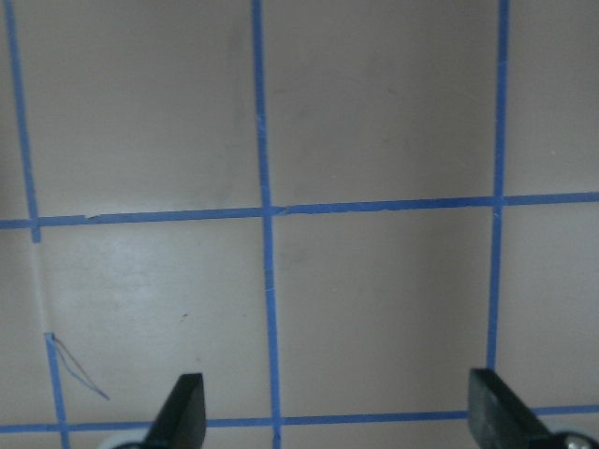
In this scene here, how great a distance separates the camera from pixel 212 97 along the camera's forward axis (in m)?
0.434

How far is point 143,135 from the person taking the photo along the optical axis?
17.37 inches

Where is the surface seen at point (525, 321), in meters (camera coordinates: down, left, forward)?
(0.105, -0.242, 0.469)

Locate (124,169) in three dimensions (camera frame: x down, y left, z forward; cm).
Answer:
(-5.6, 18.1, 44.7)

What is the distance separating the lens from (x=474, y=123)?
1.428ft

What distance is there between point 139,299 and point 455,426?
37.9 cm

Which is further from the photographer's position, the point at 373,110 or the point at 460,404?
the point at 460,404

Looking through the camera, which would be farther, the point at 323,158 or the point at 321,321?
the point at 321,321

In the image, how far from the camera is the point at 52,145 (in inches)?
17.47

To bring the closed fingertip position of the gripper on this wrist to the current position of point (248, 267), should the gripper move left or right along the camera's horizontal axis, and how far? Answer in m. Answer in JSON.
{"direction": "left", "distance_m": 0.068}

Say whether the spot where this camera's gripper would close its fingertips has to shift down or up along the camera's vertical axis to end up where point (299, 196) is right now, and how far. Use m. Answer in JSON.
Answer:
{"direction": "up", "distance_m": 0.086}

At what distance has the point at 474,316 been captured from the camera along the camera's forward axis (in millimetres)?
469

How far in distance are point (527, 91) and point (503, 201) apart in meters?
0.111

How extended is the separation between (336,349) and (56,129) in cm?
37.2

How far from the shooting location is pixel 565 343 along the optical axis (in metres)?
0.473

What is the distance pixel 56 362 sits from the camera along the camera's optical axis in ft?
1.589

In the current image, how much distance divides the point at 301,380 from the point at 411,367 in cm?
12.2

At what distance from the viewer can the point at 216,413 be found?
49.3 cm

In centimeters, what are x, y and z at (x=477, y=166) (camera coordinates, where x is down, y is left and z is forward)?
(-5.9, -17.9, 44.2)

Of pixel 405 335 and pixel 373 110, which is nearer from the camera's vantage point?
pixel 373 110

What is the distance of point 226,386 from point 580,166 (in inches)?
17.41

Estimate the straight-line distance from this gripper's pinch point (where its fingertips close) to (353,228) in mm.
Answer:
302

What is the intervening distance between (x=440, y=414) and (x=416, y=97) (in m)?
0.347

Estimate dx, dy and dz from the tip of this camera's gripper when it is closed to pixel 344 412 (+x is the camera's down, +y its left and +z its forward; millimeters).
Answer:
(155, -37, 330)

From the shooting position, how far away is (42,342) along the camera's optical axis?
481mm
